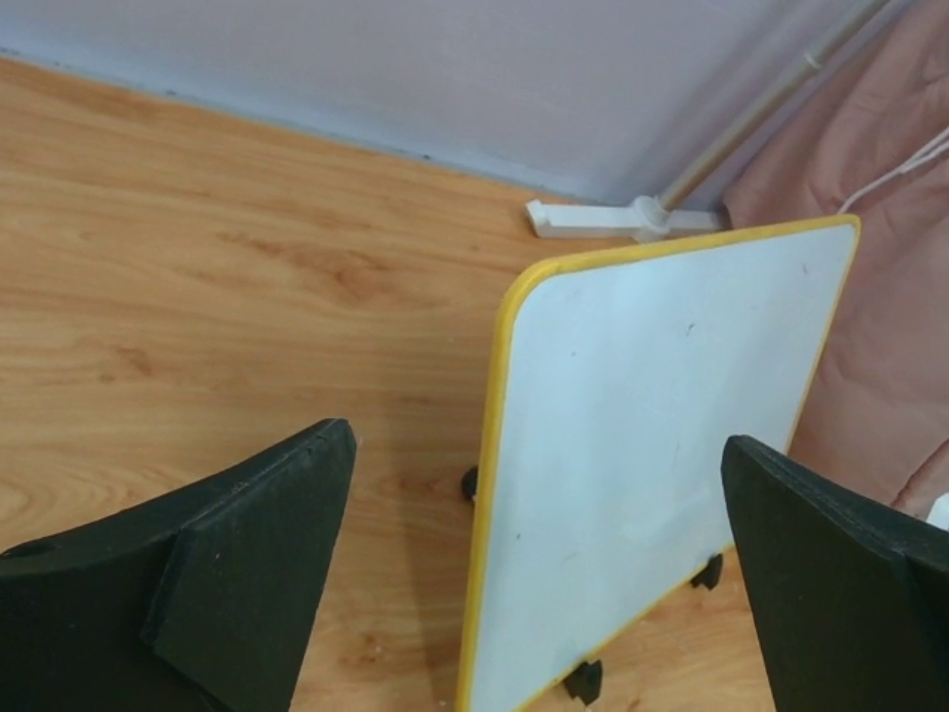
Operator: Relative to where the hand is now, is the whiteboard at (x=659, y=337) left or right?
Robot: Confirmed: right.
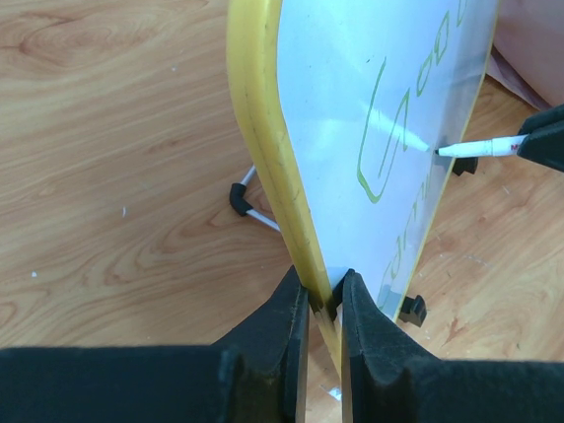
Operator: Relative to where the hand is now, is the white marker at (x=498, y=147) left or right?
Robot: Confirmed: right.
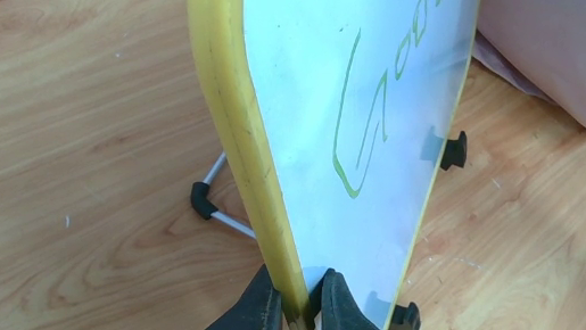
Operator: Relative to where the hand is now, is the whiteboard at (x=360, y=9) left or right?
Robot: Confirmed: right.
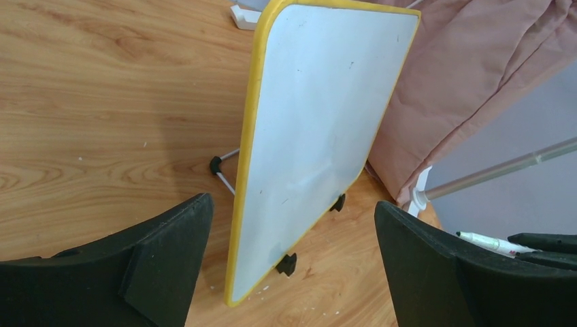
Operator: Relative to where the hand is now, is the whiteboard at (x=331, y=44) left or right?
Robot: Confirmed: right.
